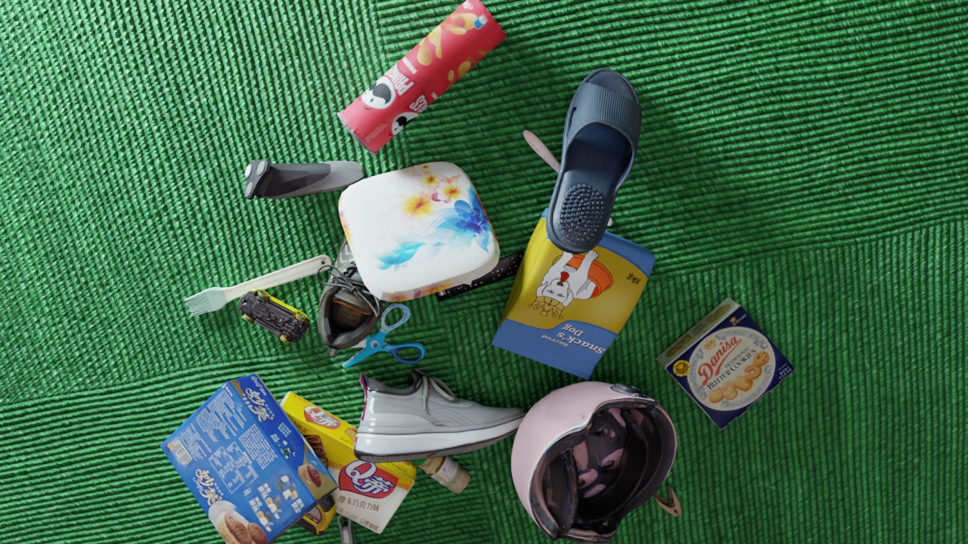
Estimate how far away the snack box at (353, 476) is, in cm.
104.3
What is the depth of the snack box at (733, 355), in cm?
103.5
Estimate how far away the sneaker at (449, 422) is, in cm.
101.9
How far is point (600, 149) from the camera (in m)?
0.84
